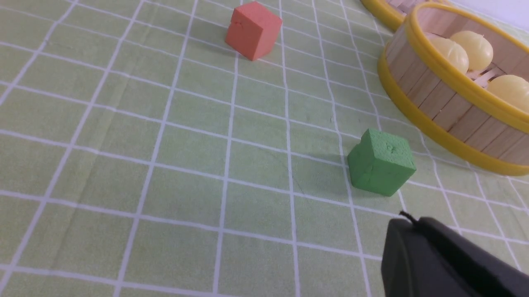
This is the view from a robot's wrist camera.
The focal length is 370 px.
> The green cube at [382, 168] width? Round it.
The green cube at [382, 168] measures 5 centimetres across.
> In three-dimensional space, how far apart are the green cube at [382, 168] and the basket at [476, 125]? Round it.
The actual distance between the green cube at [382, 168] and the basket at [476, 125] is close to 14 centimetres.
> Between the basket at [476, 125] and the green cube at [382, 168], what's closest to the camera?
In the depth comparison of the basket at [476, 125] and the green cube at [382, 168], the closer one is the green cube.
